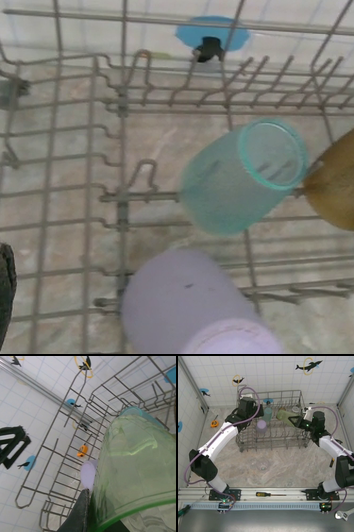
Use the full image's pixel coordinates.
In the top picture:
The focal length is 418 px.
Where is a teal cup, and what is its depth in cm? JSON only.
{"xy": [243, 177], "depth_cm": 28.3}
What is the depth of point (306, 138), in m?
0.48
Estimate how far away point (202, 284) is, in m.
0.25
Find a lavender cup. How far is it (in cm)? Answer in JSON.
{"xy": [199, 322], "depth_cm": 20.6}
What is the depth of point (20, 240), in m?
0.36
